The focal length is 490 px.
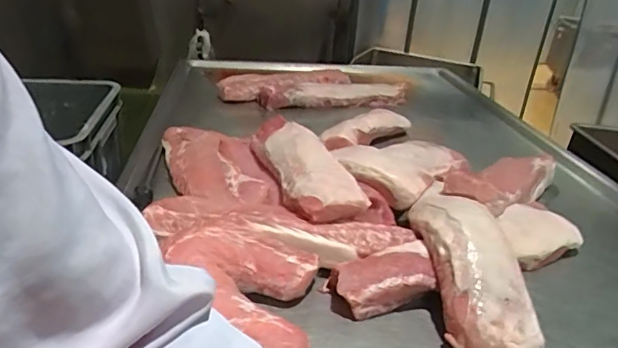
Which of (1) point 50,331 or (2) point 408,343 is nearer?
(1) point 50,331

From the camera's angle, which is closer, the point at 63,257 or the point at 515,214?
the point at 63,257

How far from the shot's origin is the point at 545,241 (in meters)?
0.912

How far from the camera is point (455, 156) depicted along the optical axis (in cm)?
123.7

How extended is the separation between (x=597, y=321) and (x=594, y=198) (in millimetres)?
544

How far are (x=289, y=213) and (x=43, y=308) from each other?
1.951ft

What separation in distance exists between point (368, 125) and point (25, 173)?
44.16 inches

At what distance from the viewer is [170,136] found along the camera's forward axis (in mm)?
1225

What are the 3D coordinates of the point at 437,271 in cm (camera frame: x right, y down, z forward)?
(19.7, 14.9, 75.7)

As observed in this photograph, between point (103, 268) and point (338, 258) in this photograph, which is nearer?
point (103, 268)

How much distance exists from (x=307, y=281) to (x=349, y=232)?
116 millimetres

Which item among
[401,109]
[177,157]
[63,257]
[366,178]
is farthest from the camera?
[401,109]

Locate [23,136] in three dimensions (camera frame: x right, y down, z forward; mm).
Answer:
(-149, -19, 257)

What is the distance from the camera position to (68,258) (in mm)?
265

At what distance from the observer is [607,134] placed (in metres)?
2.244

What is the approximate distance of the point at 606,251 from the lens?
1024 millimetres

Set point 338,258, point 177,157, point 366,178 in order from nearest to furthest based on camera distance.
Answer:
1. point 338,258
2. point 366,178
3. point 177,157

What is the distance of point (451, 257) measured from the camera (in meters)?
0.738

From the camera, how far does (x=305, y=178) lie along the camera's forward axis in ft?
2.927

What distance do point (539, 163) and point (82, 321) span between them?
3.765 ft

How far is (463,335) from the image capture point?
675 millimetres

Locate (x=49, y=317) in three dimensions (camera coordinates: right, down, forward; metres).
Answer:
(-0.139, 0.077, 0.264)

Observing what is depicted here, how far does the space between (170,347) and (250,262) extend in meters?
0.449
